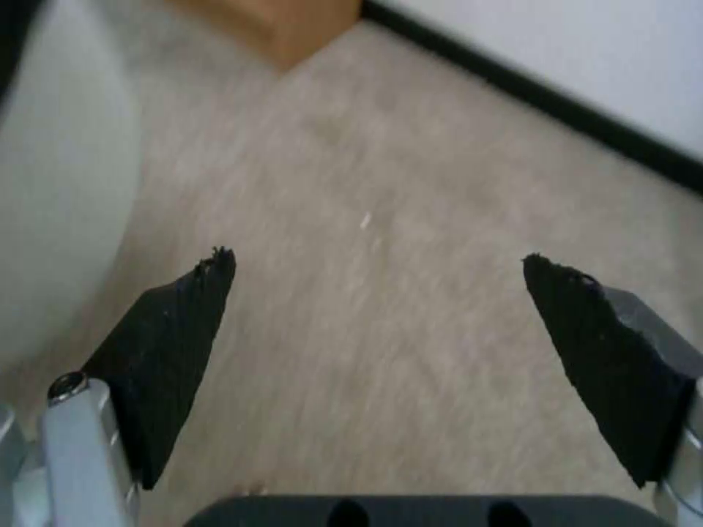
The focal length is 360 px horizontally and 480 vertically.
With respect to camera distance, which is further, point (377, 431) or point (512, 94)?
point (512, 94)

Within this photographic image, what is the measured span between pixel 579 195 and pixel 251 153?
54.9cm

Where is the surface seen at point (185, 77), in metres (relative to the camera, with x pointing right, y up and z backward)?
(-0.267, 0.225, -0.569)

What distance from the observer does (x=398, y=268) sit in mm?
440

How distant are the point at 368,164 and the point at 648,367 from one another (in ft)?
1.59

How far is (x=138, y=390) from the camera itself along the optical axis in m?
0.07

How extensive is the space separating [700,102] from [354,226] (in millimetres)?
650

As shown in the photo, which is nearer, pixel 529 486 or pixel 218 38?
pixel 529 486

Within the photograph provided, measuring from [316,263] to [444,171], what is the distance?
26.9cm

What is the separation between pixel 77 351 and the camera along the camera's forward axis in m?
0.30

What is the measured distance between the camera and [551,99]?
2.343 ft

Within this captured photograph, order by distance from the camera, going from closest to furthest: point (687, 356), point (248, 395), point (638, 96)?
point (687, 356)
point (248, 395)
point (638, 96)

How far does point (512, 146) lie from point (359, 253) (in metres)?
0.39

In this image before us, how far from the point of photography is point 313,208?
1.528 ft

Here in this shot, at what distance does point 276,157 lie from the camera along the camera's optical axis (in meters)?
0.51

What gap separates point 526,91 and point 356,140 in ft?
1.32

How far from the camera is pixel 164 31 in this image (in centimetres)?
63.5

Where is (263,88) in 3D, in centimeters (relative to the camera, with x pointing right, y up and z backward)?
(-14.8, 22.2, -59.8)

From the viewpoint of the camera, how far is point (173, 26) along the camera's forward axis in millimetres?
650

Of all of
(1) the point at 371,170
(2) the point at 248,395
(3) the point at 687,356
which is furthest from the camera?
(1) the point at 371,170

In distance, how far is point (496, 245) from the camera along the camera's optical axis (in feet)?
1.64

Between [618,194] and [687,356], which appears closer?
[687,356]

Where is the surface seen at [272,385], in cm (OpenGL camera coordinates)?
(-7.3, -8.4, -32.8)
